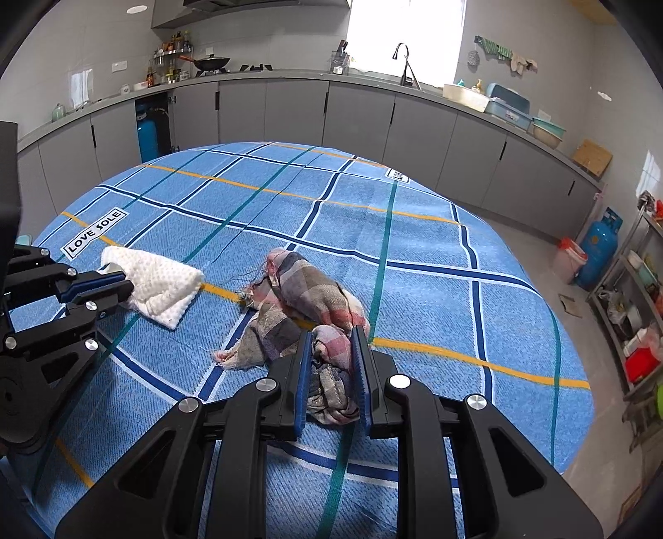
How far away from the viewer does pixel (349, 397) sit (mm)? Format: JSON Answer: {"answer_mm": 105}
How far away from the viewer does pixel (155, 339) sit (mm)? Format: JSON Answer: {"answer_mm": 131}
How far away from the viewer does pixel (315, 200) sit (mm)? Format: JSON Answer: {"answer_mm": 278}
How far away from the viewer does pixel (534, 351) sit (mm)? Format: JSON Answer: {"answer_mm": 135}
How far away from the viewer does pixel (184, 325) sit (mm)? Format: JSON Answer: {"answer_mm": 143}
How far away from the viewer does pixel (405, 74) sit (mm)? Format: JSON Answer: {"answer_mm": 1469}
